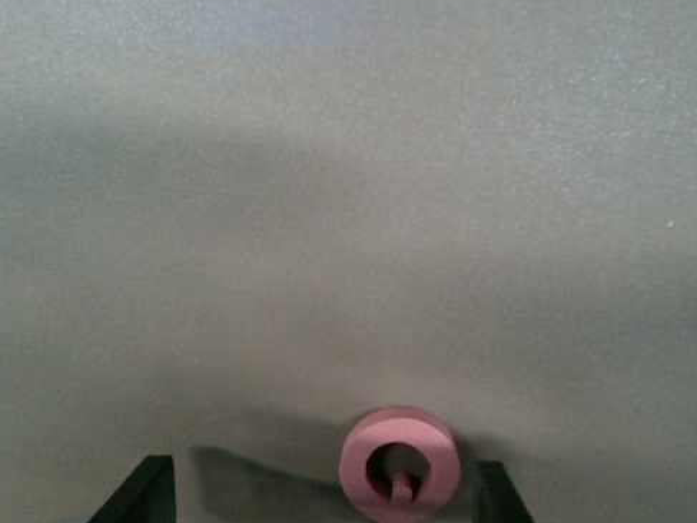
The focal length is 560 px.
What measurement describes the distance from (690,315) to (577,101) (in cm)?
6.4

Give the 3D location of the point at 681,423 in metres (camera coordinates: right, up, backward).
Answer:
(0.092, -0.044, -0.148)

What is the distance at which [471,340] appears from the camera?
145 mm

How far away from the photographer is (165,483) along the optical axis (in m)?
0.146

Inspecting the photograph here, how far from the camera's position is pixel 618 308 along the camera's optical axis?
14.2 centimetres

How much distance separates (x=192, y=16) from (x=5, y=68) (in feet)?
0.156

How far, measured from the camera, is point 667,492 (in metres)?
0.152

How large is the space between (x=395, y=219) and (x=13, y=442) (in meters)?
0.124

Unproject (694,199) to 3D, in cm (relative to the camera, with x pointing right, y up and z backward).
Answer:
(8.7, 1.5, -13.7)

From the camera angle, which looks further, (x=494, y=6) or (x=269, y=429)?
(x=269, y=429)

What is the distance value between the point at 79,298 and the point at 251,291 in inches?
1.80

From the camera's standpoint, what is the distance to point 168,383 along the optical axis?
15.0cm

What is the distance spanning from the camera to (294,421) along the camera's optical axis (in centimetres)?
15.1

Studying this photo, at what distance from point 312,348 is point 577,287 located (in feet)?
0.232

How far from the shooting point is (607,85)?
13.2cm

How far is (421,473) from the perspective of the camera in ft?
0.501

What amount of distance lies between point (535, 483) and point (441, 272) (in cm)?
6.7

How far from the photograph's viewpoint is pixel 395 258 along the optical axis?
0.466 ft

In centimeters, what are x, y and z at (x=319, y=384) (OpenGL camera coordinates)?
(-0.8, -3.3, -14.9)
